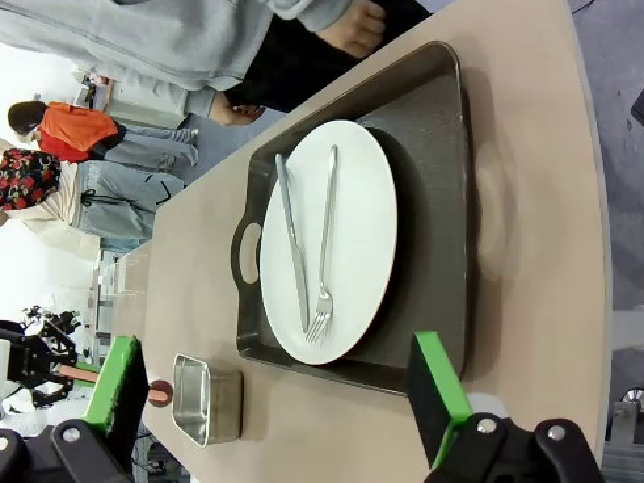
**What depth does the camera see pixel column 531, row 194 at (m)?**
0.320 metres

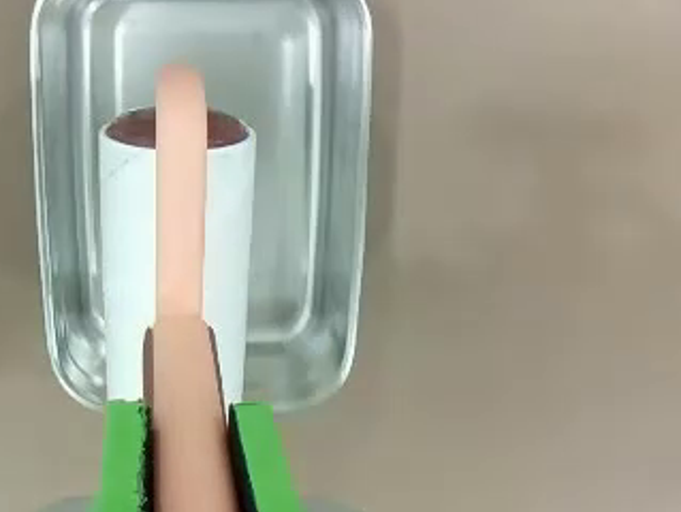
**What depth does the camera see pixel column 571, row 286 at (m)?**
0.398 metres

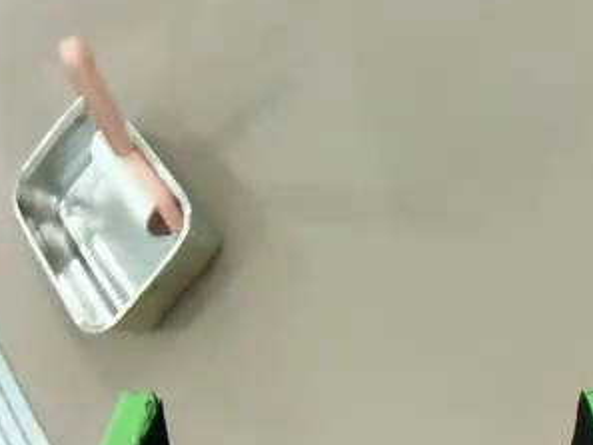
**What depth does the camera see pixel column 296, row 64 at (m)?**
0.568 metres

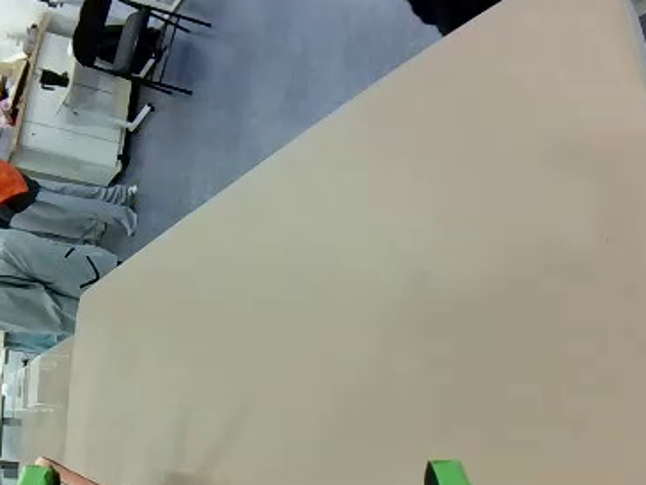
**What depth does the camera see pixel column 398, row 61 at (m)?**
1.960 metres

